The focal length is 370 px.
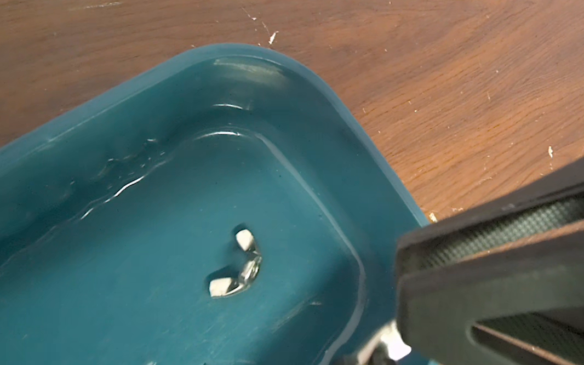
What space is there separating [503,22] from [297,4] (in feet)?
0.732

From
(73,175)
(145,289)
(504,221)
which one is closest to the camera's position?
(504,221)

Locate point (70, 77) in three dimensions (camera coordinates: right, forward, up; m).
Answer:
(-0.103, 0.197, 0.048)

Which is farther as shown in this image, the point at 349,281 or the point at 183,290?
the point at 349,281

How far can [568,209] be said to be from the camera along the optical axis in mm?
79

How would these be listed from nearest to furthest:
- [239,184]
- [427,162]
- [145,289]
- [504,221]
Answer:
[504,221] < [145,289] < [239,184] < [427,162]

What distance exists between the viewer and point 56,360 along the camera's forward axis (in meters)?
0.175

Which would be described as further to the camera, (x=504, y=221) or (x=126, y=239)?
(x=126, y=239)

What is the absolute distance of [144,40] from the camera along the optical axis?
0.692ft

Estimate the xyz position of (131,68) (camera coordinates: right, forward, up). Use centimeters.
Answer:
(-8.0, 20.6, 5.6)

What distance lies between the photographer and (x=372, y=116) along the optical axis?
25.2 cm

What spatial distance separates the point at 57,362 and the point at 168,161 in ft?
0.288

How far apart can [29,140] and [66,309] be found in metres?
0.081

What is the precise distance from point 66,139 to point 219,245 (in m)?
0.087

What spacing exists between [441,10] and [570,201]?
0.884 feet

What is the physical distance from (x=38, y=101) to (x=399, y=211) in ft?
0.572

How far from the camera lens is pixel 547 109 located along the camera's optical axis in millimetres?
329

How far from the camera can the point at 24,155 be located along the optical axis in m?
0.127

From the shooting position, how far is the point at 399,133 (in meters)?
0.257

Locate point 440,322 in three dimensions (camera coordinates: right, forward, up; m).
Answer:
(0.032, 0.077, -0.028)

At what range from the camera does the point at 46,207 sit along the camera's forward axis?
0.172 meters

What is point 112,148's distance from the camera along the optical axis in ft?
0.554
